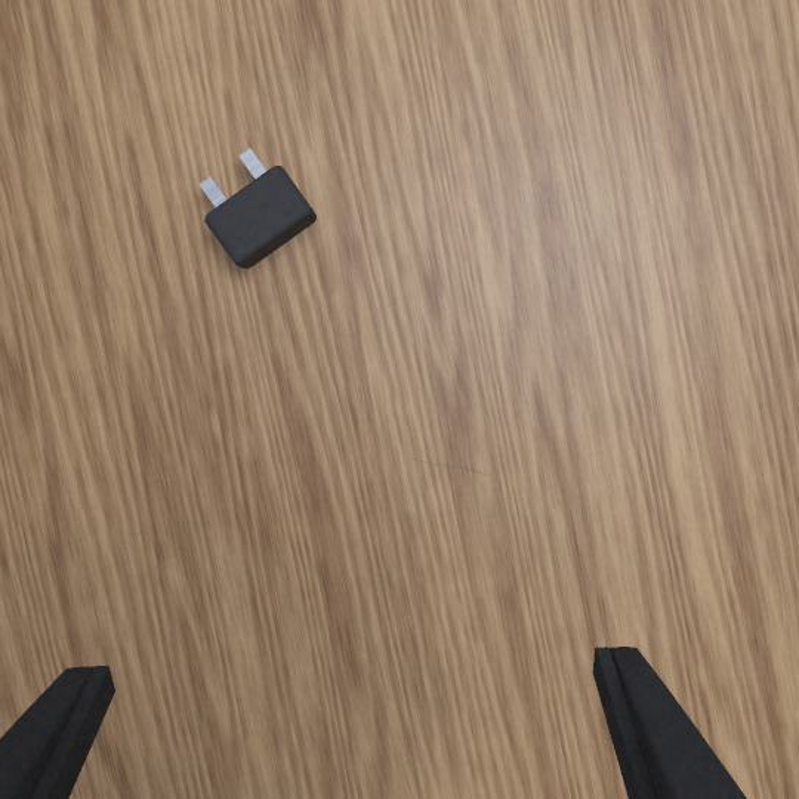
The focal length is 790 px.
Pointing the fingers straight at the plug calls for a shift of 58 mm to the left and 5 mm up.
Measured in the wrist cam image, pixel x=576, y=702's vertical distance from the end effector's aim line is 219 mm down.
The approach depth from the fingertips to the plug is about 268 mm.
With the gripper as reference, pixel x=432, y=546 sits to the right.
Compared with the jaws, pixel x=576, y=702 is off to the right.
